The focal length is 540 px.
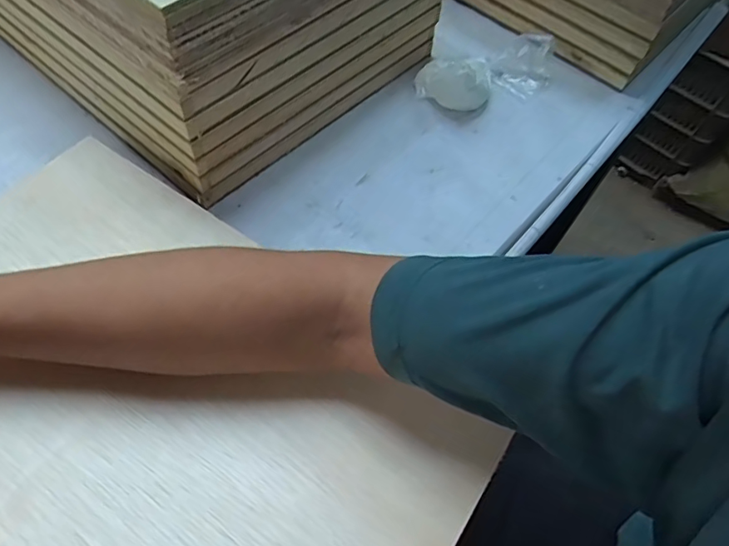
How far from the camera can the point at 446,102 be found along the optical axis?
0.521 m

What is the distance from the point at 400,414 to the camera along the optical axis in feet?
1.105

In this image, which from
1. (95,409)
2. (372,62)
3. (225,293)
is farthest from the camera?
(372,62)

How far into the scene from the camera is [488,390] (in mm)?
262

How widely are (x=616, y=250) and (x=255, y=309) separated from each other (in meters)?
1.462

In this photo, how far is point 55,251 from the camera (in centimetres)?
38.4

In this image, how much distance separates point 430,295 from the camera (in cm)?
26.9

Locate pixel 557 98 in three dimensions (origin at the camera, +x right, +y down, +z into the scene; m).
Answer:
(0.191, -0.173, 0.537)

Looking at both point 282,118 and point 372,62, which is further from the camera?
point 372,62

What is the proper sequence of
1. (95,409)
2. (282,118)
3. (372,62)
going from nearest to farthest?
(95,409)
(282,118)
(372,62)

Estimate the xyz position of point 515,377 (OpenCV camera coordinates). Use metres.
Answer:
(0.070, 0.048, 0.251)

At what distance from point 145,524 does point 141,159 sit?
29.4 centimetres

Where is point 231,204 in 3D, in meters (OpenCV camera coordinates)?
(-0.109, -0.057, 0.446)

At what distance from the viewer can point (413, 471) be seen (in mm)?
319

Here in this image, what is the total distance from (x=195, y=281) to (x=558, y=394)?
19.1 cm

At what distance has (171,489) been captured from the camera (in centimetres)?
30.4

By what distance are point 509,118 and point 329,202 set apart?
20.5 cm

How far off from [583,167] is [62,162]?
444mm

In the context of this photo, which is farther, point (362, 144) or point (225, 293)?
point (362, 144)

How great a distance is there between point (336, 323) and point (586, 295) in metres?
0.125

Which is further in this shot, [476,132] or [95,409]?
[476,132]

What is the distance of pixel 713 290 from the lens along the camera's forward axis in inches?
8.59

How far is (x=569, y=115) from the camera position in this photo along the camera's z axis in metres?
0.532
